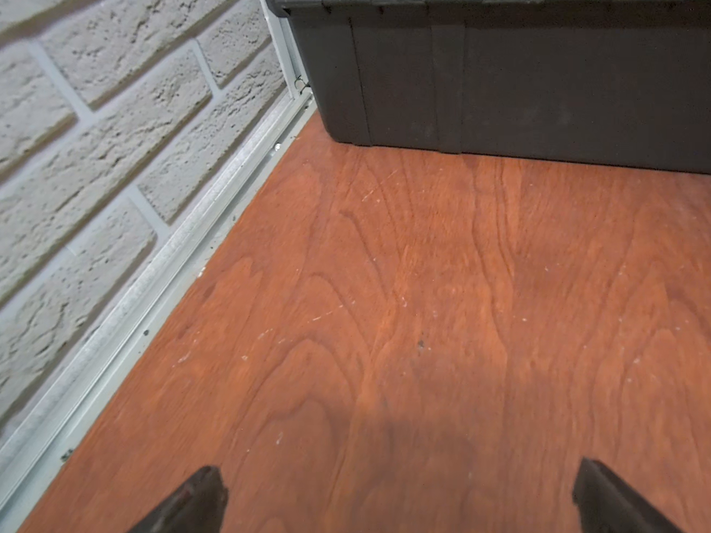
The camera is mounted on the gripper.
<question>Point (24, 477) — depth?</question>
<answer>23.4 centimetres</answer>
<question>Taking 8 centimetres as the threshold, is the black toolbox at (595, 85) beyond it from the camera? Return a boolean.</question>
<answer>True</answer>
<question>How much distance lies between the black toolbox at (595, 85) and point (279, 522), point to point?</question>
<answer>24.8 centimetres</answer>
